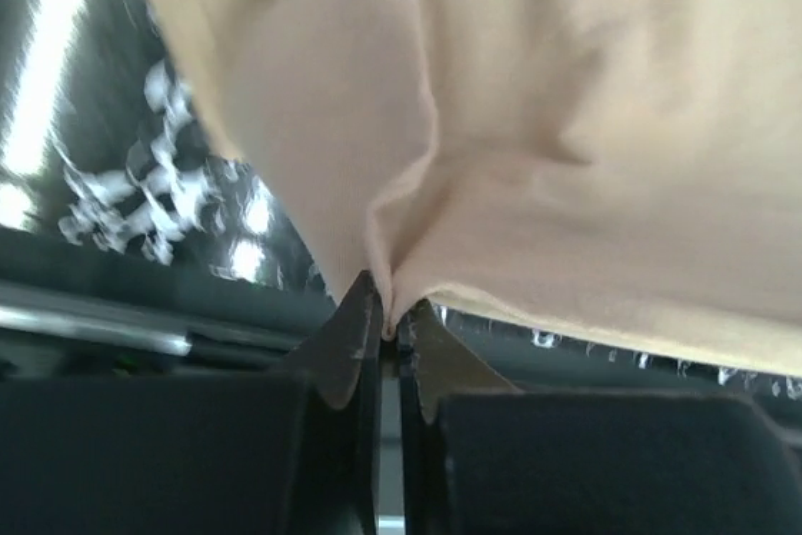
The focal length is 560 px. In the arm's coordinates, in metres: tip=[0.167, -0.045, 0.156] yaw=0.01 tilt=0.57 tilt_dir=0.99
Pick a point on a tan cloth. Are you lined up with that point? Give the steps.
Tan cloth: at (548, 95)
Spot straight below the gripper: (293, 140)
Offset right in the picture ≈ 0.102 m
Offset up in the picture ≈ 0.029 m
Picture right, in the arm's axes = (cos(yaw), sin(yaw)) = (cos(0.01), sin(0.01)) = (1.000, 0.010)
Picture up, in the arm's axes = (-sin(yaw), cos(yaw)) = (-0.010, 1.000)
Move = offset right × picture right + offset up × picture up = 0.102 × (1.000, 0.010) + 0.029 × (-0.010, 1.000) = (0.102, 0.030) m
New position = tip + move = (0.167, -0.045) + (0.102, 0.030) = (0.269, -0.015) m
Length of the move = √(0.102² + 0.030²) = 0.106 m
Lined up (within 0.02 m)? 0.106 ≥ 0.02, so no
